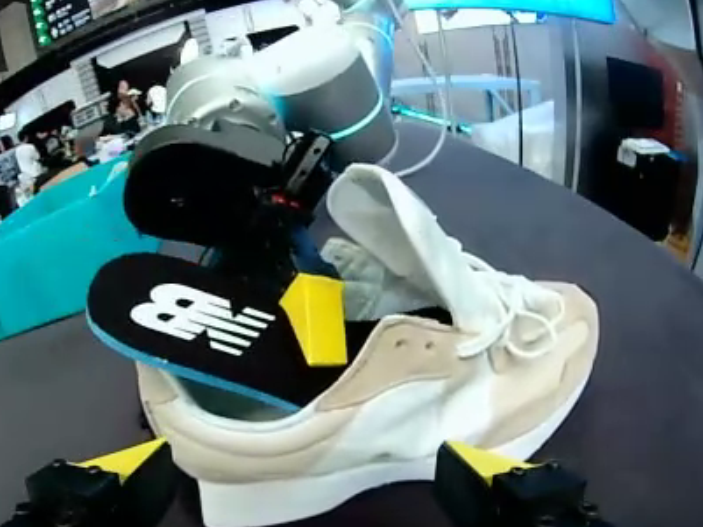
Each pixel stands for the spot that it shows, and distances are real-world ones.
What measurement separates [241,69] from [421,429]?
0.318 m

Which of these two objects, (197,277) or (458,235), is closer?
(197,277)

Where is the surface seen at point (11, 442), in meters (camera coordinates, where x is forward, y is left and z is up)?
(0.207, 0.319, -0.161)

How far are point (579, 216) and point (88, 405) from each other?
613 mm

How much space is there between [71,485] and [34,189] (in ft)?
8.870

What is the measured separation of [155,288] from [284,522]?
14.6 centimetres

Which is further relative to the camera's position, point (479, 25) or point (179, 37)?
point (179, 37)

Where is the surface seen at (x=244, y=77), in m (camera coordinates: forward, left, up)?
(0.285, 0.087, 0.164)

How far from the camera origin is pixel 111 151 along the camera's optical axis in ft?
6.190

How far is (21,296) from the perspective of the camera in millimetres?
346

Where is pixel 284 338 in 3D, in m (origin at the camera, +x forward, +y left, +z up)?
(0.155, 0.028, -0.032)

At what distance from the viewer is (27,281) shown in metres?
0.341

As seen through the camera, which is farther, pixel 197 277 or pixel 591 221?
pixel 591 221

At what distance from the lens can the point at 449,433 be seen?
0.158 metres

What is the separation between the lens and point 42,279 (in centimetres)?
34.8

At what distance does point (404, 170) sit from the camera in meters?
0.647

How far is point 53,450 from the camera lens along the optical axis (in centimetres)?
20.5

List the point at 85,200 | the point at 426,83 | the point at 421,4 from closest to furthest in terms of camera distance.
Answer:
1. the point at 85,200
2. the point at 421,4
3. the point at 426,83

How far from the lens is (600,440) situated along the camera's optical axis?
181 mm

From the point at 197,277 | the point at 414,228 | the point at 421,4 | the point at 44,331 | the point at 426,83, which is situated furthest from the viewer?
the point at 426,83

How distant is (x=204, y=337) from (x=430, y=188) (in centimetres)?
49.0

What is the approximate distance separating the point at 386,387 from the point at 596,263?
1.101 ft

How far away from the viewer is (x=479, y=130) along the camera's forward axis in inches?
84.26
